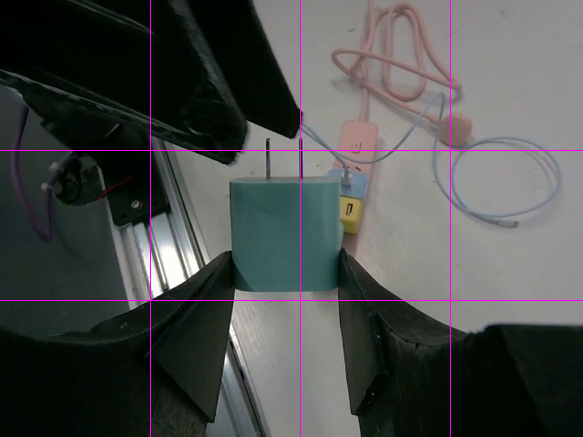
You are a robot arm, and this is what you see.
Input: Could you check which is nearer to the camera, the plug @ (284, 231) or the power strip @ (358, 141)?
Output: The plug
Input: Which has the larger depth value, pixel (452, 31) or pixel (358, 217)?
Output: Pixel (452, 31)
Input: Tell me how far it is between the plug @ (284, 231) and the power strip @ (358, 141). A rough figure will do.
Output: 321 mm
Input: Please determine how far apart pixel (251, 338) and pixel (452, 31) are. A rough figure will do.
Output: 504 mm
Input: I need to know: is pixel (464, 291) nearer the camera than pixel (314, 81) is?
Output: Yes
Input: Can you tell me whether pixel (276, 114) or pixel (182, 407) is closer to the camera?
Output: Pixel (182, 407)
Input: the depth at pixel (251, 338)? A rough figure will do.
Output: 379 mm
